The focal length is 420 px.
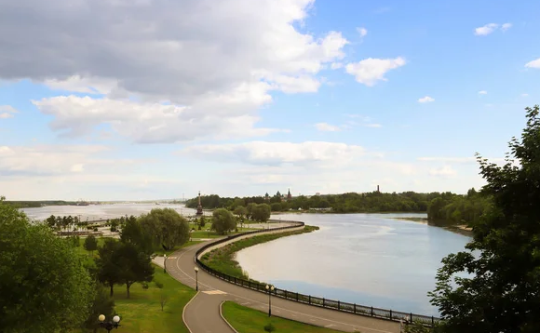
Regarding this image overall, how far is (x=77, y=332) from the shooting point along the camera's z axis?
25223 mm

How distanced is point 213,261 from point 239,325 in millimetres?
35744

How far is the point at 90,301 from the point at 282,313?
14587 millimetres

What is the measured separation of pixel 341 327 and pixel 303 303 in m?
7.57

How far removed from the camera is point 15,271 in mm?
18277

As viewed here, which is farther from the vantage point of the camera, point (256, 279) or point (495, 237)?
point (256, 279)

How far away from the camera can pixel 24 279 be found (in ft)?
61.7

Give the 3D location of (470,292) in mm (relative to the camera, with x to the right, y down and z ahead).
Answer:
(6828, 4298, 14345)

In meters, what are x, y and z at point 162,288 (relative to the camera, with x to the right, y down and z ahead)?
(-10.79, 12.29, 42.05)

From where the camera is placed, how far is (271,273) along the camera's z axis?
58251 millimetres

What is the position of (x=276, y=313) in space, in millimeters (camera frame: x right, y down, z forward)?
(536, 11395, 32621)

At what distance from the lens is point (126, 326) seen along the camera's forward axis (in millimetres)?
27270

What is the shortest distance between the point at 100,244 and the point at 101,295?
4809cm

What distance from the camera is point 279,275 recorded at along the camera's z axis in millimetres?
55914

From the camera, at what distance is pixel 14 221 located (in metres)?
21.4

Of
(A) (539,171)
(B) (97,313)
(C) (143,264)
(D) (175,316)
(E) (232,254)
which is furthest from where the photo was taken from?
(E) (232,254)

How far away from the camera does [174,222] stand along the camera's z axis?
2816 inches

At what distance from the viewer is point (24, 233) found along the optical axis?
20.3 m

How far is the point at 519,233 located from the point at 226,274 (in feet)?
139

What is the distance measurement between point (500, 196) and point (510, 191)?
0.46 metres

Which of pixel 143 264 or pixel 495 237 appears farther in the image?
pixel 143 264

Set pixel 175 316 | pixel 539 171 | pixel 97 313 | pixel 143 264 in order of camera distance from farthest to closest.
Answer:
pixel 143 264 → pixel 175 316 → pixel 97 313 → pixel 539 171

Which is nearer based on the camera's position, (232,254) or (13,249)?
(13,249)
